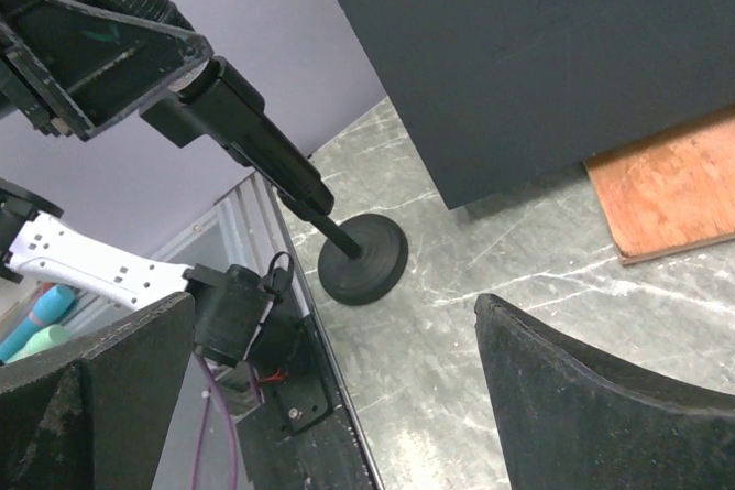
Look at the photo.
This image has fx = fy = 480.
fingertips to the wooden board at x=703, y=185 ... 38.1 centimeters.
